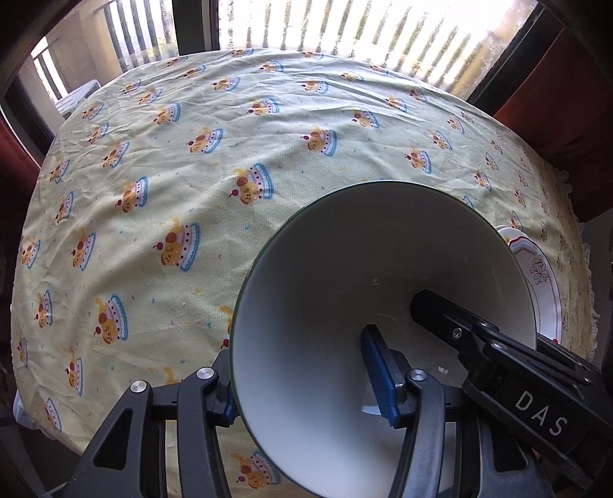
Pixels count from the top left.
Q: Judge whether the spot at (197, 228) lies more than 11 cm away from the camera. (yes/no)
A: Yes.
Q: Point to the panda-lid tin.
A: This photo doesn't show any panda-lid tin.
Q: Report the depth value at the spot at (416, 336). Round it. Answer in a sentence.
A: The spot at (416, 336) appears at a camera distance of 12 cm.
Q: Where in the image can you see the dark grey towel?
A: I can't find the dark grey towel in this picture.
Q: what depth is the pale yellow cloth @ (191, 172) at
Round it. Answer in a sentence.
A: From the look of it, the pale yellow cloth @ (191, 172) is 18 cm from the camera.
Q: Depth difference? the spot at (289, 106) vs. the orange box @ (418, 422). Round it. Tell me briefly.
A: There isn't an orange box in this view.
